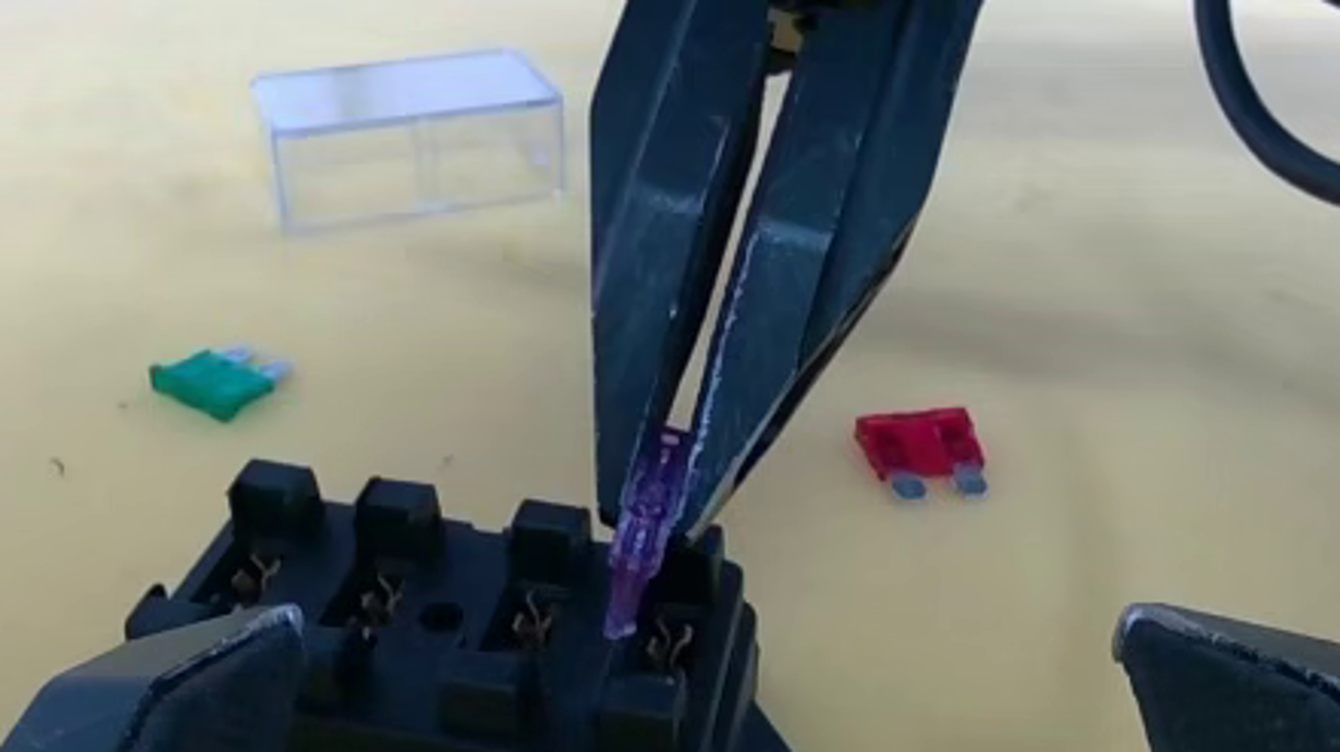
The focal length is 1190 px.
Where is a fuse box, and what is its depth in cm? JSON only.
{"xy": [476, 738], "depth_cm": 12.2}
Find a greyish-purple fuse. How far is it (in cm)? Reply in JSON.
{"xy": [650, 540], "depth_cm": 12.3}
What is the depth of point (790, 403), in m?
0.115
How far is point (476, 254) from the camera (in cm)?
26.5
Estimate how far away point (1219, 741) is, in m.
0.087
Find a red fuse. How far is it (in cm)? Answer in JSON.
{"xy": [924, 442], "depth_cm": 20.7}
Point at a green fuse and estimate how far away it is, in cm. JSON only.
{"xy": [208, 382], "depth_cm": 22.2}
